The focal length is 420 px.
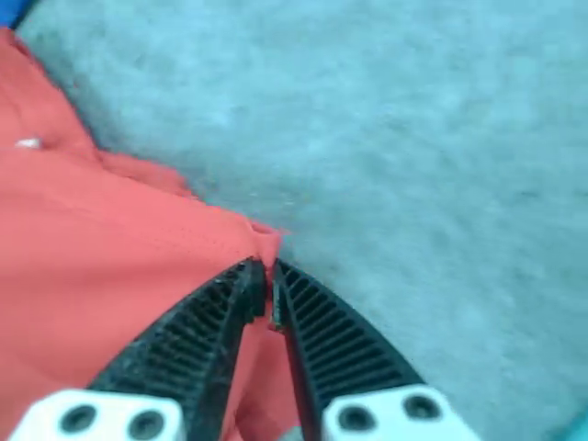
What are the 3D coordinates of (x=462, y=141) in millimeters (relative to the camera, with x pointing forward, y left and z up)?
(168, -70, 30)

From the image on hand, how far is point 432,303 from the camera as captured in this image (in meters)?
0.187

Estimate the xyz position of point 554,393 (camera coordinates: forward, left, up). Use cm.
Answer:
(19.8, -12.6, -8.5)

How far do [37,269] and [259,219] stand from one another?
0.296 ft

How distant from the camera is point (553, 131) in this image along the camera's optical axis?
0.547ft

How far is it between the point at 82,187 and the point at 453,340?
171 mm

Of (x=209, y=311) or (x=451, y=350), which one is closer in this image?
(x=209, y=311)

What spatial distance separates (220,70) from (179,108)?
0.022 meters

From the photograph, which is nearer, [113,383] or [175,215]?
[113,383]

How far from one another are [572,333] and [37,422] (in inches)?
8.27

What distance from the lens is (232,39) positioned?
158mm

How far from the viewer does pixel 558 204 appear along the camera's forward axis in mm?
175

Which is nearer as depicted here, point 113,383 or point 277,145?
point 113,383

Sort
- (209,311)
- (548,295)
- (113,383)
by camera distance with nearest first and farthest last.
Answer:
1. (113,383)
2. (209,311)
3. (548,295)

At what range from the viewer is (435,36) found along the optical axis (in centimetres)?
15.8

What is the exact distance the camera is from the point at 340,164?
0.560 feet

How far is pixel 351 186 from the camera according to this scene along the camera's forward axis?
17.3cm

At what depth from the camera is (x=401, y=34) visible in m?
0.158

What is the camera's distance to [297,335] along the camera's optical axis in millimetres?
100

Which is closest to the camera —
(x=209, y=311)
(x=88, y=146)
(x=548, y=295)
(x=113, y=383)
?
(x=113, y=383)

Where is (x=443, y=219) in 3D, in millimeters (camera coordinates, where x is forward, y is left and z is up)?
(177, -65, -1)

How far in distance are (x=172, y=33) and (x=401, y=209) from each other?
11.4 centimetres

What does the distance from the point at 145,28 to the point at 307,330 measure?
0.127 metres
